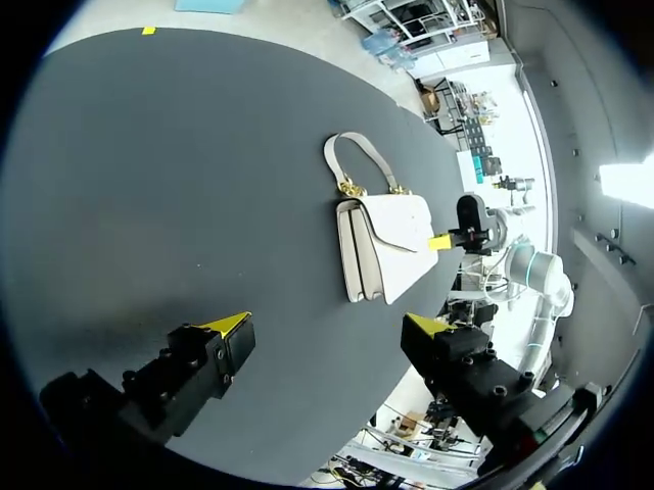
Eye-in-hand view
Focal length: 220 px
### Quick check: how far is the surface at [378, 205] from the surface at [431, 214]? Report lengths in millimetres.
418 mm

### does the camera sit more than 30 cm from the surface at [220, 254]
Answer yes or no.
No

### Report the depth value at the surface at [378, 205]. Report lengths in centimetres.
27.1 cm

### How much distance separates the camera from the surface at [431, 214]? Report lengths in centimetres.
60.1 cm

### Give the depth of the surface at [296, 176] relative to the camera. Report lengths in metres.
0.236 m

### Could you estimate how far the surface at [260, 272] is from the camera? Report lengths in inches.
7.9 in

